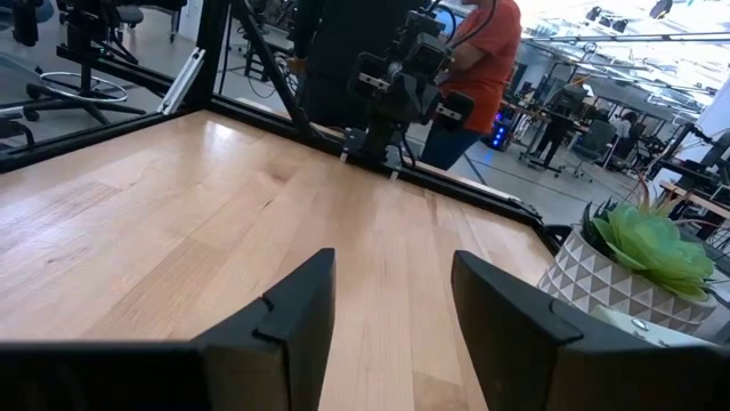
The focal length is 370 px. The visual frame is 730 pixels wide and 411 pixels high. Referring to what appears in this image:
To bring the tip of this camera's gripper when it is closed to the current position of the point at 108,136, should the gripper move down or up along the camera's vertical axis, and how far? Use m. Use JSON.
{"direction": "up", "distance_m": 0.109}

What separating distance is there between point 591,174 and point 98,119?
579.6 centimetres

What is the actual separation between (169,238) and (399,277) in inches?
9.78

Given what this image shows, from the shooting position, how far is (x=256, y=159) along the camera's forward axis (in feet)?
1.969

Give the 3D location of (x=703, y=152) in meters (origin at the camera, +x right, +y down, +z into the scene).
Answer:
(3.348, -0.495, 3.614)

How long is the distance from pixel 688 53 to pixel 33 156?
6418 millimetres

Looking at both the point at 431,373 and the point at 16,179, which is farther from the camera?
the point at 16,179

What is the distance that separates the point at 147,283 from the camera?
29.9cm

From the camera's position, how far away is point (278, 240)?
1.367 feet

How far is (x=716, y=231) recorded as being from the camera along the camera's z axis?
10.027 feet

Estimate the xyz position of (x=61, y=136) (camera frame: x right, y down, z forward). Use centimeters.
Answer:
(-36.6, -8.0, 44.5)

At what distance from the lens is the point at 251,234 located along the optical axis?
410 millimetres

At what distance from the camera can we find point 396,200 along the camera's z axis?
0.645m

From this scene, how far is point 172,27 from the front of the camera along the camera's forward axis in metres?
4.836

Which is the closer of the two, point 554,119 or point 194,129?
point 194,129

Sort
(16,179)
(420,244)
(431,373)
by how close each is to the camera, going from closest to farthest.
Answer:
(431,373), (16,179), (420,244)

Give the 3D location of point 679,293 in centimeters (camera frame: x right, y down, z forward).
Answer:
(26.2, 7.6, 30.5)

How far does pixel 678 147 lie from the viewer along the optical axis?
12.232 ft

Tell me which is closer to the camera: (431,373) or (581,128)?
(431,373)

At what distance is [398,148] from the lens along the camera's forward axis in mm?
795

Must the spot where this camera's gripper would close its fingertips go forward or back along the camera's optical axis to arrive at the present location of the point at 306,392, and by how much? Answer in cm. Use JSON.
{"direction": "back", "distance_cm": 3.5}

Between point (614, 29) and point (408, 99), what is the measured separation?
6.014 metres

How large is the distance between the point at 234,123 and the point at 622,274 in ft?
2.144

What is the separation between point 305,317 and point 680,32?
6.439 m

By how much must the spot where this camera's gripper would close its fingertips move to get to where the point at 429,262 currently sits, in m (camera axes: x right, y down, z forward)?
(0.077, 0.060, 0.382)

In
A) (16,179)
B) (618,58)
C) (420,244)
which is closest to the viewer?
(16,179)

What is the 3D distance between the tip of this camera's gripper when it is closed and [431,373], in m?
0.250
